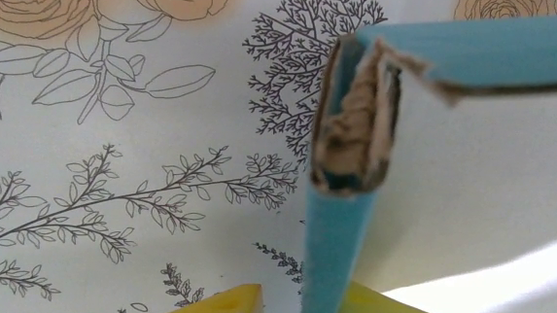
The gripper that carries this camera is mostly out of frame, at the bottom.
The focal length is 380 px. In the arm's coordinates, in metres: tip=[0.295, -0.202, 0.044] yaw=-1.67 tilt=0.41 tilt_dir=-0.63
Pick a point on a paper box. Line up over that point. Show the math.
Paper box: at (333, 251)
Where the gripper would land: (271, 259)
Gap right in the image ~ 0.021 m
Gap up in the image ~ 0.002 m
Image right, in the arm's axes = (cos(yaw), sin(yaw)) = (cos(-1.67), sin(-1.67)) = (-0.099, -0.995)
Image up, in the arm's axes = (-sin(yaw), cos(yaw)) = (0.995, -0.099)
Move = gap right * image right + gap up * image up = 0.021 * (-0.099, -0.995) + 0.002 * (0.995, -0.099) = (0.000, -0.021) m
Target = tip + move = (0.295, -0.202) + (0.000, -0.021) = (0.295, -0.223) m
Distance to move = sqrt(0.000**2 + (-0.021)**2) = 0.021 m
Lined up already (within 0.02 m)? 0.021 >= 0.02, so no
